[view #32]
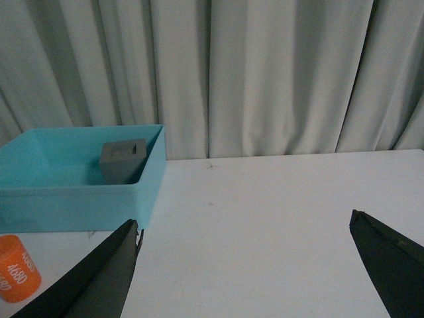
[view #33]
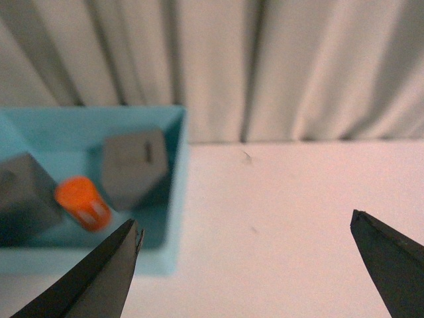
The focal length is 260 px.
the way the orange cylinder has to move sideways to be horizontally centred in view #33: right.
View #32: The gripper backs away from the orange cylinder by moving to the right.
